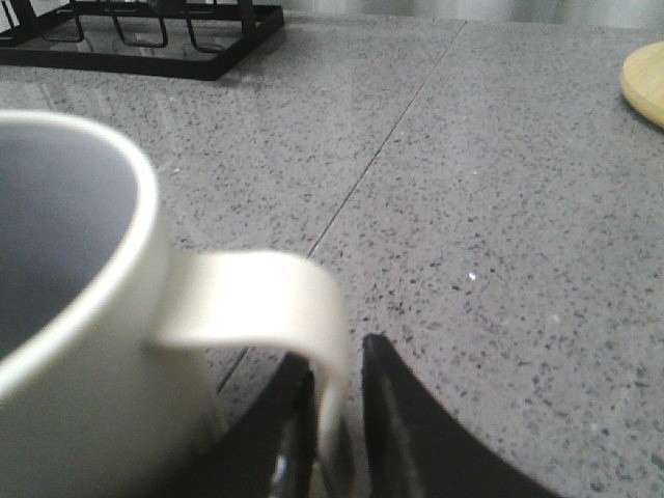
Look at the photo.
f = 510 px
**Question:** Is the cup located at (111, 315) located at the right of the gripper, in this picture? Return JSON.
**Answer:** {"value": false}

